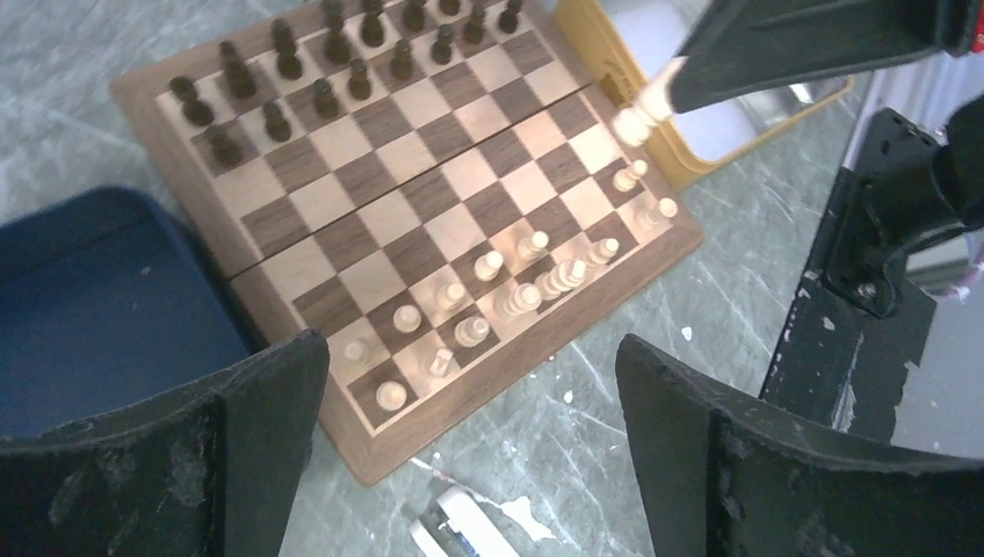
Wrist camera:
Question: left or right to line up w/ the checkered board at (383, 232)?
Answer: The answer is left.

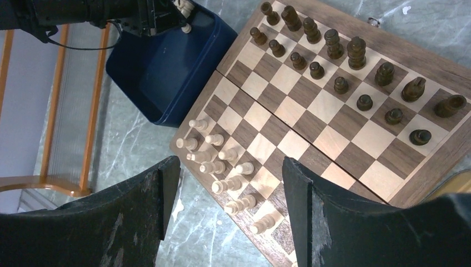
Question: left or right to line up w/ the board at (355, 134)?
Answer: The answer is right.

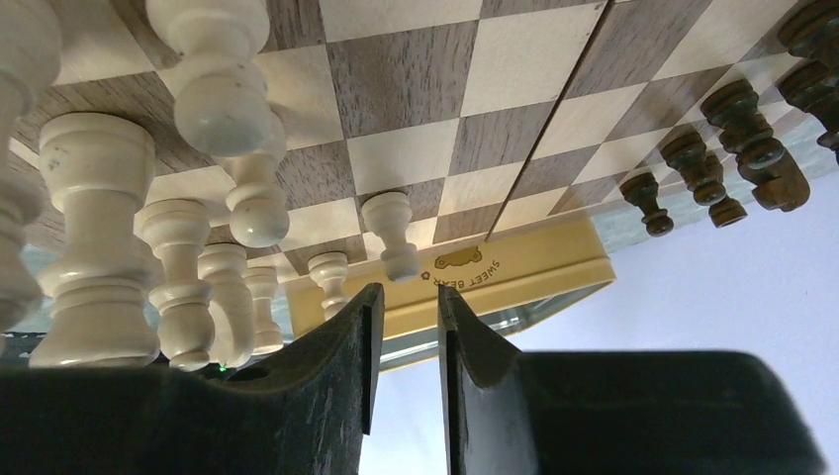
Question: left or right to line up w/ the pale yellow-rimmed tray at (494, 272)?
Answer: The answer is right.

